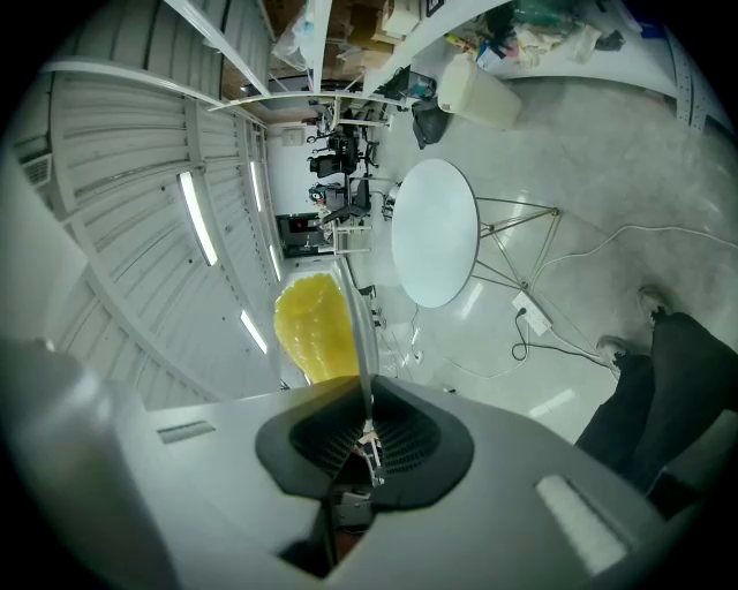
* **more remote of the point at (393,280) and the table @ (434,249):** The point at (393,280)
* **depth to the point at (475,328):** 1.1 metres
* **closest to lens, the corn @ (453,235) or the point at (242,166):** No corn in this image
